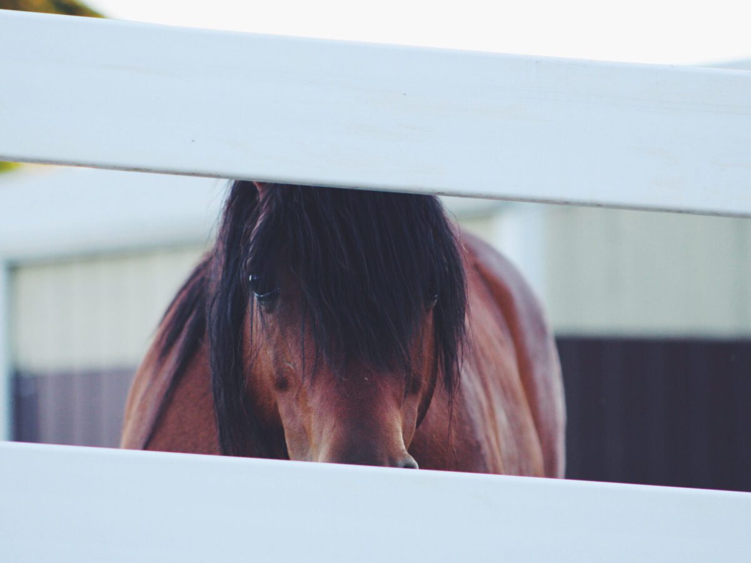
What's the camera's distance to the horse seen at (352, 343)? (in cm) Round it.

136

